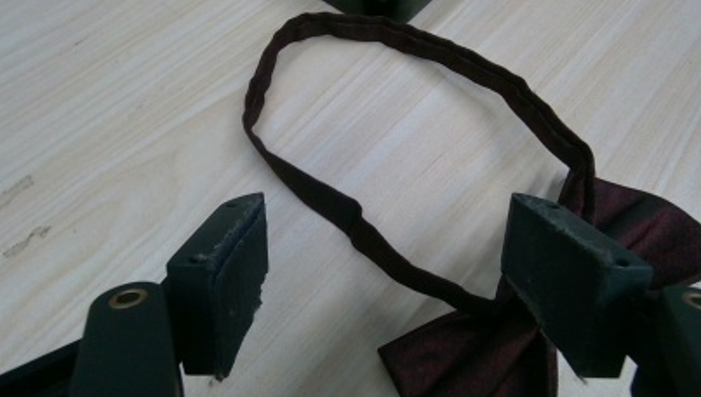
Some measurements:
please estimate depth for the bow at column 496, row 352
(in m) A rough figure will do.
=> around 0.13 m
How much distance separates the camera from the strap at column 444, row 53? (in m) A rough figure will do.
=> around 0.18 m
distance from camera to the surface at column 247, row 180? (in m) A rough figure will do.
=> around 0.16 m
